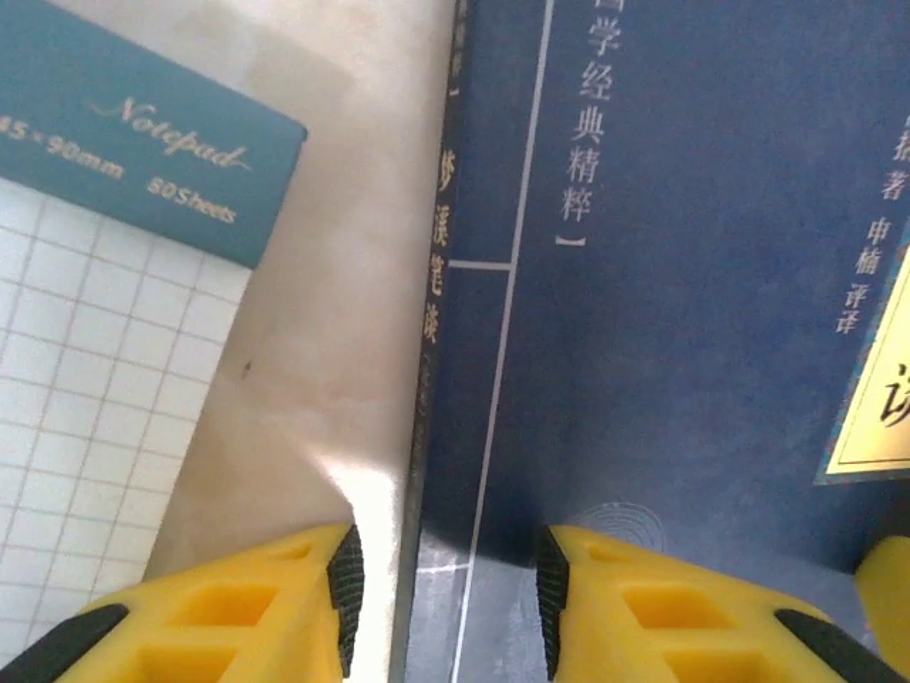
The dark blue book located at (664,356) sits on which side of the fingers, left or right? Right
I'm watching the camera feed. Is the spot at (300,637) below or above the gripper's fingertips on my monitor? Below
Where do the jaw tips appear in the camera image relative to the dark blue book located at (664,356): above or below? Below
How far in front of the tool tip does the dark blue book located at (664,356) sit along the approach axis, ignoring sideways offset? About 1.2 cm
